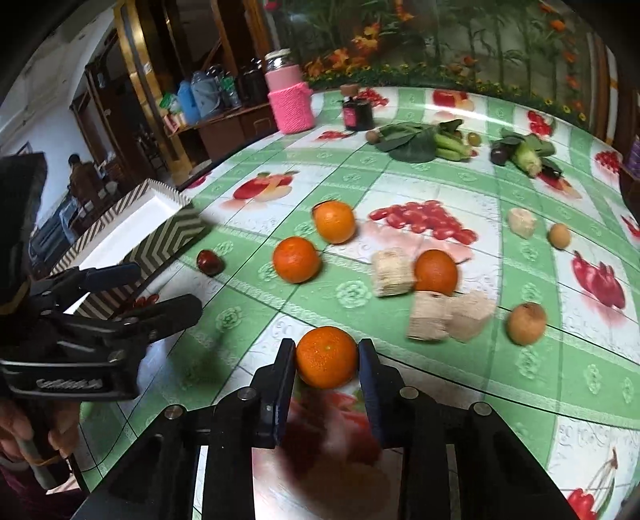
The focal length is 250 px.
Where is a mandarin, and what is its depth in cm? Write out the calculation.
Location: (325, 353)
Edge pixels: (322, 327), (331, 388)
Span in pixels = sqrt((331 - 322)^2 + (388 - 327)^2) = 62 px
Physical span ≈ 2.9 cm
Distance from the camera = focal length * physical span / span in pixels = 250 * 2.9 / 62 = 11.7 cm
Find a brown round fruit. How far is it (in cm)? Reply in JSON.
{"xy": [527, 320], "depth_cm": 10.2}
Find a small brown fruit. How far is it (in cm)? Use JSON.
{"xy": [372, 136], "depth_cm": 31.5}
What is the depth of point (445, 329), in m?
0.12
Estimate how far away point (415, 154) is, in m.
0.27
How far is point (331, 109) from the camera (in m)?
0.50
